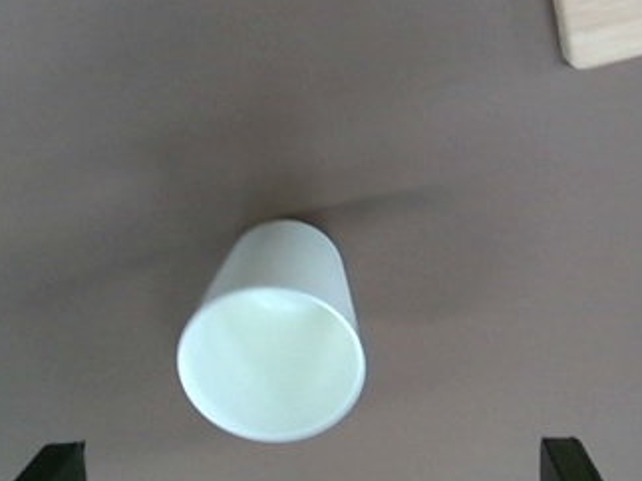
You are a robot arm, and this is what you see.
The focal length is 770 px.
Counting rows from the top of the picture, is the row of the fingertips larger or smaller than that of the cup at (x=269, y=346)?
The row number is larger for the fingertips.
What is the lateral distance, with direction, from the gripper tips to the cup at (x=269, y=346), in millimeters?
Roughly 33 mm left for the cup at (x=269, y=346).
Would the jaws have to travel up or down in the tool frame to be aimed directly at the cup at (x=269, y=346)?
The gripper should go down.
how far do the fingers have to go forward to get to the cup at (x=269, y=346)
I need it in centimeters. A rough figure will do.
20 cm from the fingertips.
